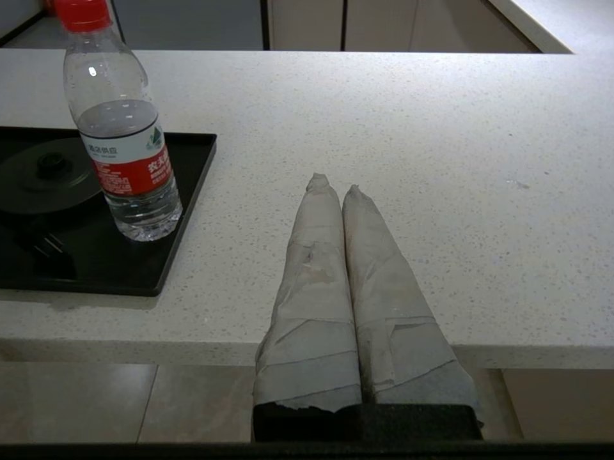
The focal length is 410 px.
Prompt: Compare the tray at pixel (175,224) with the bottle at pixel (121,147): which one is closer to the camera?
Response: the bottle

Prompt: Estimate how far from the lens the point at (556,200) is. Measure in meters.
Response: 0.457 meters

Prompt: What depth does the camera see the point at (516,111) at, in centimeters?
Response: 60.1 centimeters

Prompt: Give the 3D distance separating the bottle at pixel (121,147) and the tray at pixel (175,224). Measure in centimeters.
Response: 10.3 centimeters

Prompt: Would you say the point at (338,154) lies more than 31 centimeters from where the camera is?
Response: yep

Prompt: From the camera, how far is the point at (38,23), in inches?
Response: 135.1 inches

